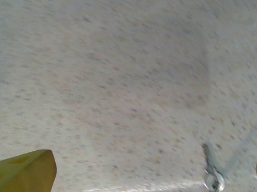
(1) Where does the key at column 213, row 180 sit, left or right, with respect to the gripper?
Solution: Confirmed: right.
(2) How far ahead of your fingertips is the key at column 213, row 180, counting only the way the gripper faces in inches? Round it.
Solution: 2 in ahead.
